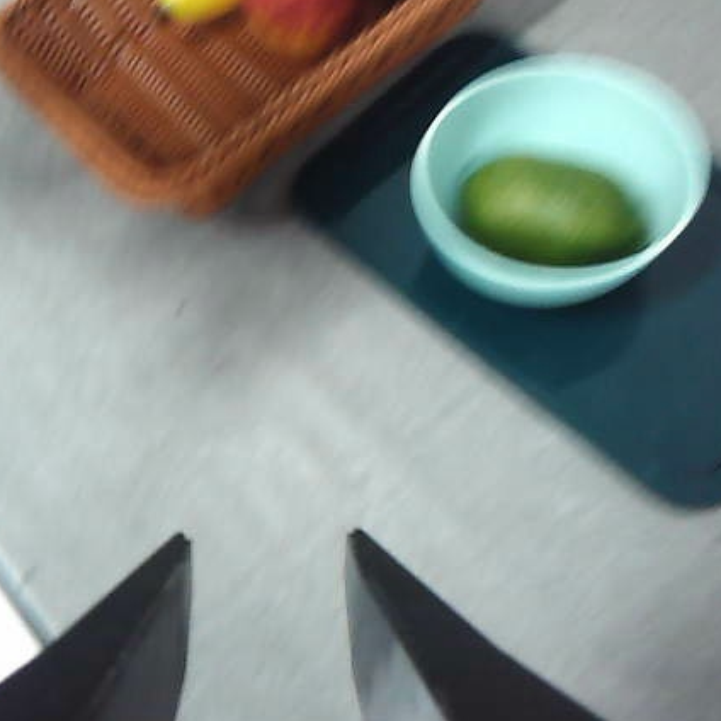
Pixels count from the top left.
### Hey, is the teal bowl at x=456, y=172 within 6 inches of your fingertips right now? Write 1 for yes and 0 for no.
0

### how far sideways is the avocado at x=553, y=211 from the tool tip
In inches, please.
Right by 5.0 inches.

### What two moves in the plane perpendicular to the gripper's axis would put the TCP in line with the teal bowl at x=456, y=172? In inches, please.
Right by 3.8 inches; up by 1.0 inches.

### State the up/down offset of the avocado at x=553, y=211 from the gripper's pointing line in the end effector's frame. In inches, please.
Up by 0.6 inches.

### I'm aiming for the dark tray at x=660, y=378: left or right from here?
Right.

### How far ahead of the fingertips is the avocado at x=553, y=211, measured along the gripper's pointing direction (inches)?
About 9.3 inches.

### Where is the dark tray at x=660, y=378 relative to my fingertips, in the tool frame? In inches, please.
Right by 7.1 inches; down by 2.2 inches; forward by 8.7 inches.

